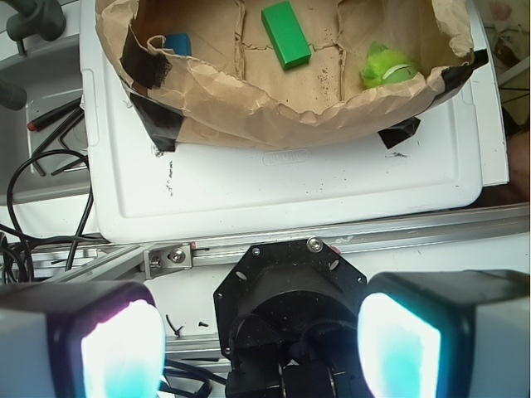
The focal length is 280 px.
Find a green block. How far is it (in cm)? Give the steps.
Location: (286, 34)
Edges: (271, 42), (301, 29)
Size in pixels = √((301 − 271)² + (42 − 29)²) = 33 px
True size ≈ 3.2 cm
Distance = focal length × true size / size in pixels = 280 × 3.2 / 33 = 27.2 cm
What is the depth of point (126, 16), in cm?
16.7
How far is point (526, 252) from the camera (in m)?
0.280
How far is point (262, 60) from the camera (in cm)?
28.4
